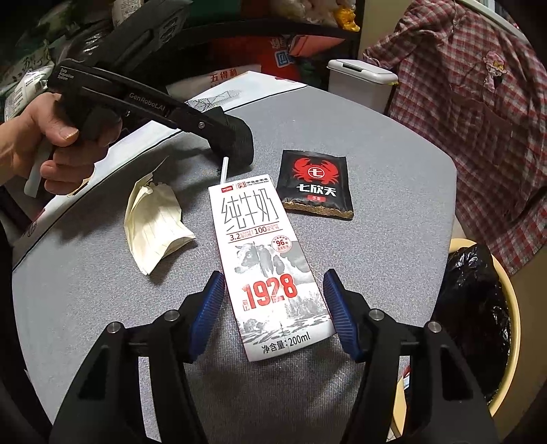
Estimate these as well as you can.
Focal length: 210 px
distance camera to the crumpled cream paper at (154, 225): 5.9 inches
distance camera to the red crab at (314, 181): 7.8 inches
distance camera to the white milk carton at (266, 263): 4.5 inches
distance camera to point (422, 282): 5.6 inches
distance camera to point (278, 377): 4.2 inches
